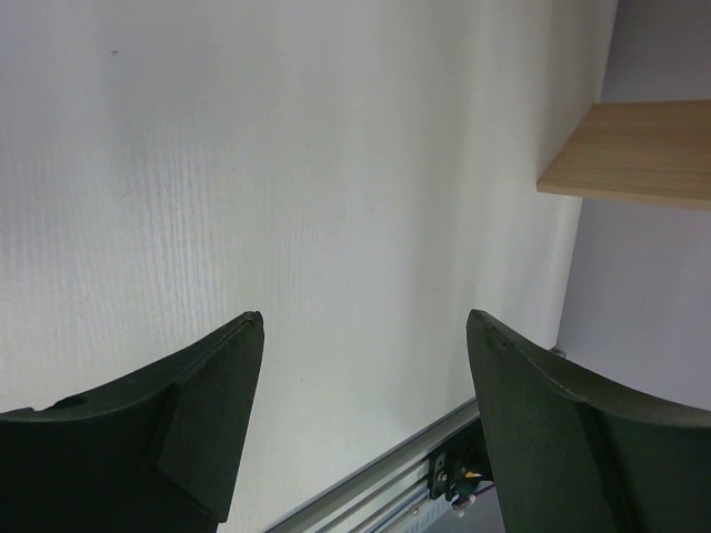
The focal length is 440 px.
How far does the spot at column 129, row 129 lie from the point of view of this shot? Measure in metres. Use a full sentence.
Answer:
The z-distance from the camera to the spot at column 129, row 129 is 0.227m.
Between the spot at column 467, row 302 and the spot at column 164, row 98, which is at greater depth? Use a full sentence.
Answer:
Out of the spot at column 467, row 302 and the spot at column 164, row 98, the one further from the camera is the spot at column 467, row 302.
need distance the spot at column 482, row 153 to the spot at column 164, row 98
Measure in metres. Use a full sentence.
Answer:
Between the spot at column 482, row 153 and the spot at column 164, row 98, the distance is 0.332m.
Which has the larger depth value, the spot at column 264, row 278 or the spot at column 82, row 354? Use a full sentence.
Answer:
Of the pair the spot at column 264, row 278 and the spot at column 82, row 354, the one farther out is the spot at column 264, row 278.
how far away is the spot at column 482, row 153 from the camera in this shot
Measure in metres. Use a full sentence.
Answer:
Along the camera's viewing axis, the spot at column 482, row 153 is 0.465m out.
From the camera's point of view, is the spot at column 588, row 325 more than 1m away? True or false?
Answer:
false
